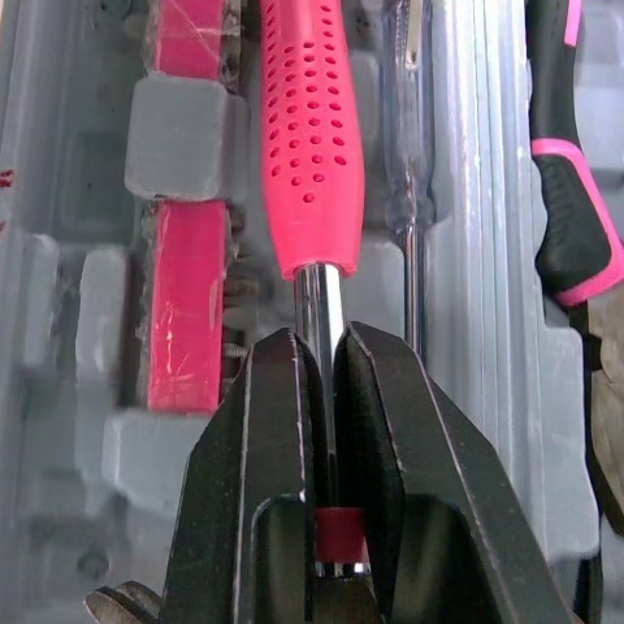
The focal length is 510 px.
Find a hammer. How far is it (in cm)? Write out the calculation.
Pixel: (310, 131)
Edges: (277, 254), (357, 253)
Size in pixels = √((357 − 277)² + (254 − 253)²) = 80 px
Real size ≈ 1.6 cm
Depth = focal length × real size ÷ size in pixels = 510 × 1.6 ÷ 80 = 10.2 cm
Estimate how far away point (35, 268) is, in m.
0.116
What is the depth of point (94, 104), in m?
0.128
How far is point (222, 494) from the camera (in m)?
0.059
